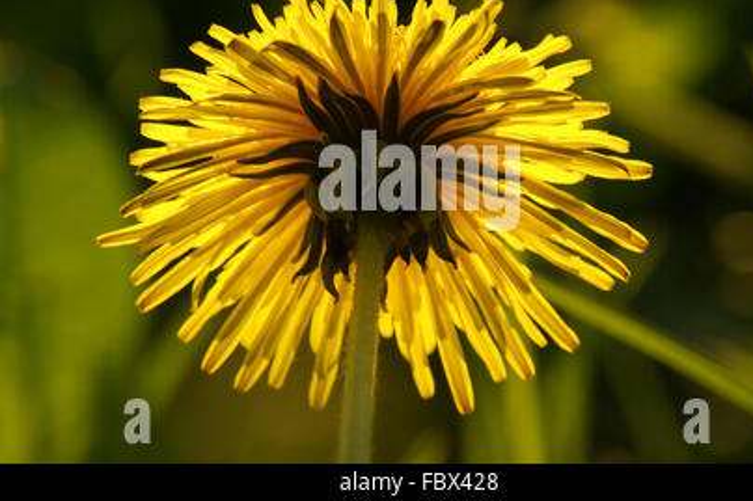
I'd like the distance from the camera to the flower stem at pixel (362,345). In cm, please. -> 11.9 cm
